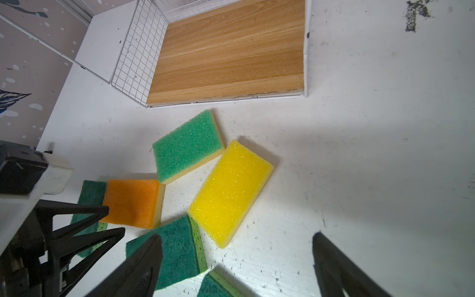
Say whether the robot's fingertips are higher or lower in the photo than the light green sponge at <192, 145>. lower
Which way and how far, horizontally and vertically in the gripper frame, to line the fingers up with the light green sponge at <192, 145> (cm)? left: 6.6 cm; down: 2.8 cm
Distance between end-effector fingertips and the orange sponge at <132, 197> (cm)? 24.8 cm
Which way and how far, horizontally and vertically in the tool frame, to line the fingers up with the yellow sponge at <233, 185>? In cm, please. left: 0.2 cm; down: 5.3 cm
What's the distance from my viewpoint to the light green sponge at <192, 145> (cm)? 25.8 cm
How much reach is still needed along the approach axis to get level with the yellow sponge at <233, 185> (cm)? 11.1 cm
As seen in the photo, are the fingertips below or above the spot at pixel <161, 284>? above
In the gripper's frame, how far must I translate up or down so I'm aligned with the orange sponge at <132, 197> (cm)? down: 10.6 cm
